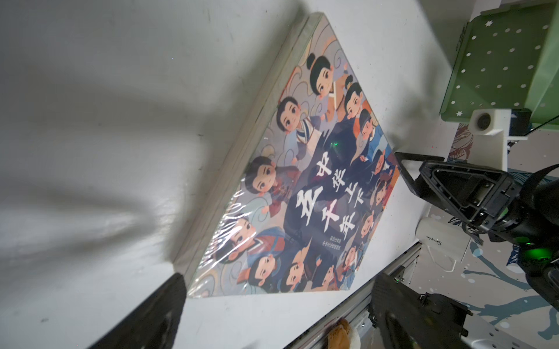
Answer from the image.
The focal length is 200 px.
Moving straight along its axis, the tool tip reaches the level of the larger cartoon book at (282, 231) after 0.048 m.
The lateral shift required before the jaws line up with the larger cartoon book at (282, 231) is 0.004 m right.
